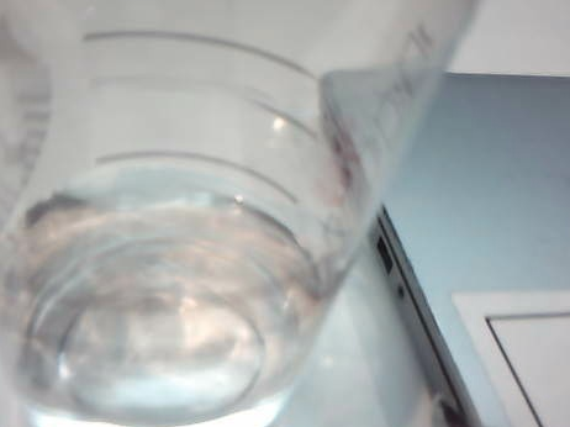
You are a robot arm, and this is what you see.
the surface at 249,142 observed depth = 23.0 centimetres
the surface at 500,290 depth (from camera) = 16.2 centimetres
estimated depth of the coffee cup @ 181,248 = 17.7 centimetres
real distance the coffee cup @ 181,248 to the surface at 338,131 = 9.9 centimetres
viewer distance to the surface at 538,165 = 21.4 centimetres
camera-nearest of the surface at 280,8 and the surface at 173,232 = the surface at 173,232
